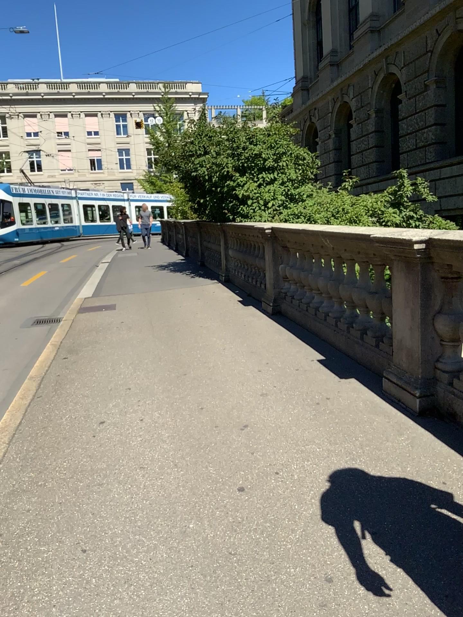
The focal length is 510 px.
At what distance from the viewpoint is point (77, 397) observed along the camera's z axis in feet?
12.4

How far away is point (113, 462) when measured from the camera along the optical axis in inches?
109

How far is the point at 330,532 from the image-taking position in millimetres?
2061

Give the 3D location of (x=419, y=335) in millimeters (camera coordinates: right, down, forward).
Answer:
(1108, 168, 3049)

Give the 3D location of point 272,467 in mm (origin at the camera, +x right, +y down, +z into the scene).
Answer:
(203, 815, 2605)

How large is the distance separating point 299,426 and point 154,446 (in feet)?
2.80

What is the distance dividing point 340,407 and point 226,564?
5.12ft

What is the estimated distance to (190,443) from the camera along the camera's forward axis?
294 cm

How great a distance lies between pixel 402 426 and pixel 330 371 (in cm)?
113

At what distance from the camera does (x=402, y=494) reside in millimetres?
2295

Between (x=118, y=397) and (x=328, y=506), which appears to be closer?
(x=328, y=506)

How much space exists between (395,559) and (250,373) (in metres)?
2.30

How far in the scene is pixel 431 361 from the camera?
3.01 m

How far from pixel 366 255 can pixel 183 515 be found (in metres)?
2.37

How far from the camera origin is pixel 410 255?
121 inches

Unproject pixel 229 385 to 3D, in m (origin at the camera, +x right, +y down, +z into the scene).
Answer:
(-0.03, 0.59, 3.85)

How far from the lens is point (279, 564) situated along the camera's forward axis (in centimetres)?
191

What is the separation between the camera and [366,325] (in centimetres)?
403

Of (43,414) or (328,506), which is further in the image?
(43,414)

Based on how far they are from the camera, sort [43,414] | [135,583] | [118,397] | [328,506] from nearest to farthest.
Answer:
[135,583] → [328,506] → [43,414] → [118,397]

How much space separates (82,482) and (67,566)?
645 mm

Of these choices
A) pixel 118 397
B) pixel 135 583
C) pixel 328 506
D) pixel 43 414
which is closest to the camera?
pixel 135 583
